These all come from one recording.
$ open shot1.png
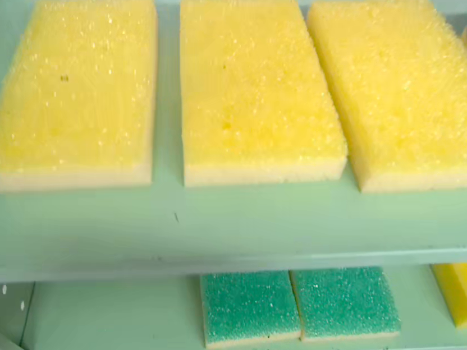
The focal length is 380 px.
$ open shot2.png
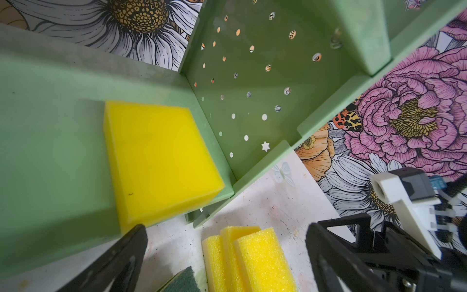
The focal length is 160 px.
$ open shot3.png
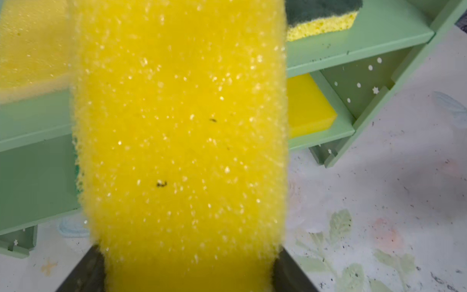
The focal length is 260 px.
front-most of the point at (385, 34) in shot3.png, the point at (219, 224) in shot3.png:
point at (219, 224) in shot3.png
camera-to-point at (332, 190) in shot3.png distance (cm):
47.4
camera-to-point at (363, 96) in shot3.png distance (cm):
35.7
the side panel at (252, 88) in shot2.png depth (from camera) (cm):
16.9
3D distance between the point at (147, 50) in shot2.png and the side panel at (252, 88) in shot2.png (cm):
33.6
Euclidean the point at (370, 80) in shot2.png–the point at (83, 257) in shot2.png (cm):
29.1
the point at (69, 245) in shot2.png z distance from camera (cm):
9.0
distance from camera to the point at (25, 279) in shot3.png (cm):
35.7
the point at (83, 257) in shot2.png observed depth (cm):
17.6
